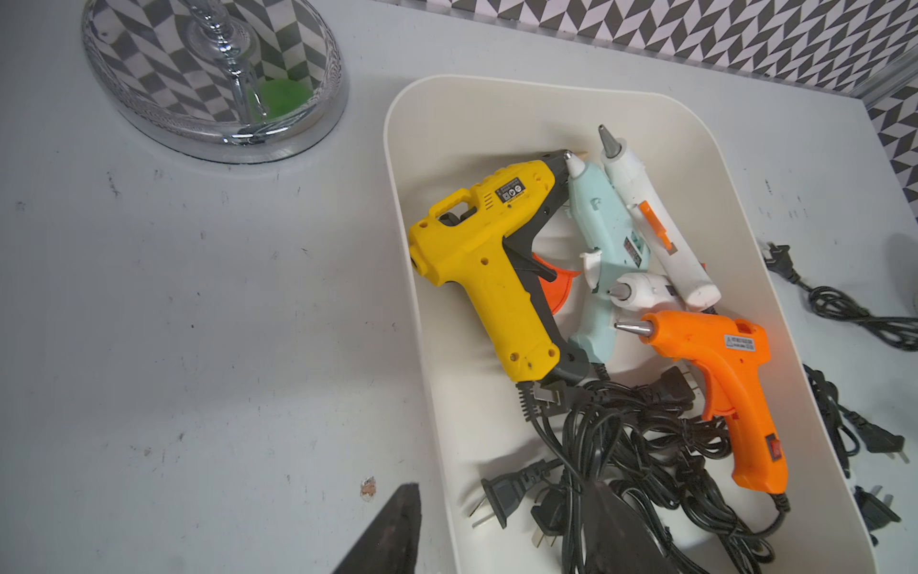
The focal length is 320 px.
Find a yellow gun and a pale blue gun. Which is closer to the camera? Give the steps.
Yellow gun: at (473, 249), depth ≈ 20.3 cm
Pale blue gun: at (619, 254), depth ≈ 24.5 cm
Comparison: 20.3 < 24.5
Closer to the camera: yellow gun
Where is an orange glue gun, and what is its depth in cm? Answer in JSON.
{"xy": [725, 345], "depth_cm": 22.2}
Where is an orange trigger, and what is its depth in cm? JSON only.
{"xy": [556, 290], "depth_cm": 25.1}
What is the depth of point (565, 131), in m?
0.259
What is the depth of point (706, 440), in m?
0.228
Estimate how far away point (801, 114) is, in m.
0.490
